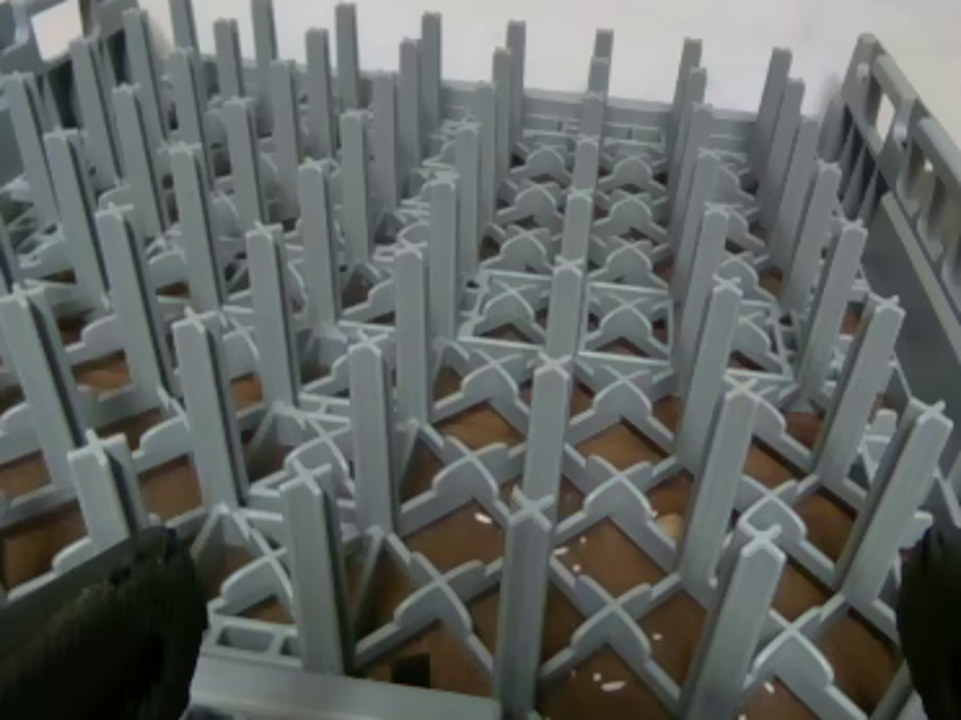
so is the grey dish rack located at x=480, y=330 left of the tool tip or what
yes
What's the along-axis gap between the gripper tips and the grey dish rack located at x=480, y=330? I need it in millimetres. Digits only.
255
